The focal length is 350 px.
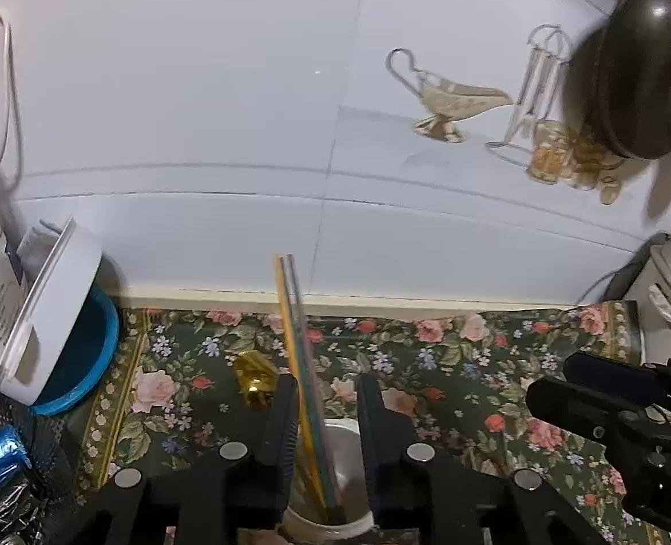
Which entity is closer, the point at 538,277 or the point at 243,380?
the point at 243,380

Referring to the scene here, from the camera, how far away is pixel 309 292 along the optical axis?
426 mm

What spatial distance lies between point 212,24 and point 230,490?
31.1cm

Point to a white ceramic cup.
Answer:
(336, 520)

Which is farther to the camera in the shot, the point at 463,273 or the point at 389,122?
the point at 463,273

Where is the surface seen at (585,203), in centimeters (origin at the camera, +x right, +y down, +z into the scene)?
(33.5, -9.8, 37.9)

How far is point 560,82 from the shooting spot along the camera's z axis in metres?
0.28

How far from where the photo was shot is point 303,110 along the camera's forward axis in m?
0.29

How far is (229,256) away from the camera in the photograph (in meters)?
0.38

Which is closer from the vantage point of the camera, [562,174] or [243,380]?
[243,380]

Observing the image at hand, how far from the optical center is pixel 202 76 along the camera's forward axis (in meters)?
0.25

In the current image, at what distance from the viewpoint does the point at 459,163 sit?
0.34 meters

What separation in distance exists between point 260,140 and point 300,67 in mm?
77

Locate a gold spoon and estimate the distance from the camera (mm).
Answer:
(254, 379), 228 mm

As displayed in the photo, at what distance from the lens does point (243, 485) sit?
0.07 meters

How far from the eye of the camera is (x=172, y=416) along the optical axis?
310mm

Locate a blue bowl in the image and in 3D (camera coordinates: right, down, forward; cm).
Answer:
[84,359], at (-29.6, 9.7, 32.7)

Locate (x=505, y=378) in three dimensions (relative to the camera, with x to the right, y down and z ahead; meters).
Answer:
(0.232, 0.141, 0.421)

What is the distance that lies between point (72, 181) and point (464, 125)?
1.324 feet

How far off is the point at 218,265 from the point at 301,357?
0.659ft
